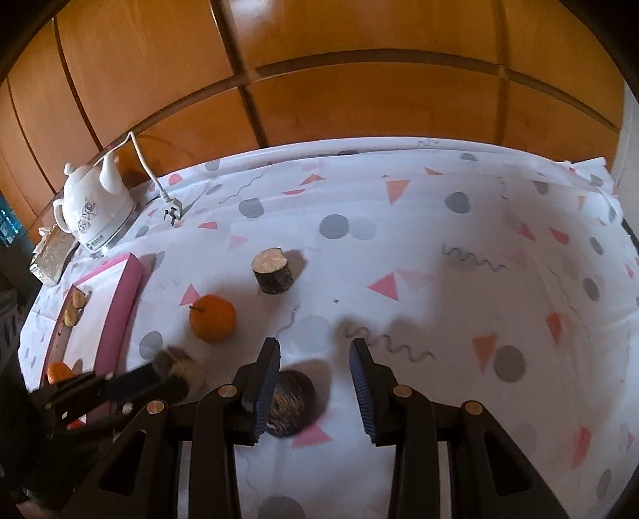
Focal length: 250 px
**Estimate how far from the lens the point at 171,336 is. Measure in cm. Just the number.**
19.7

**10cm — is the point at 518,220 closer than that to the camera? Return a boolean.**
False

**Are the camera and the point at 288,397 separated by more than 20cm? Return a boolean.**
False

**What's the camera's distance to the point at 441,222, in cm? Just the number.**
22.3

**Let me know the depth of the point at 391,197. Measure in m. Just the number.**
0.239

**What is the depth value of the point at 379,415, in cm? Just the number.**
6.9

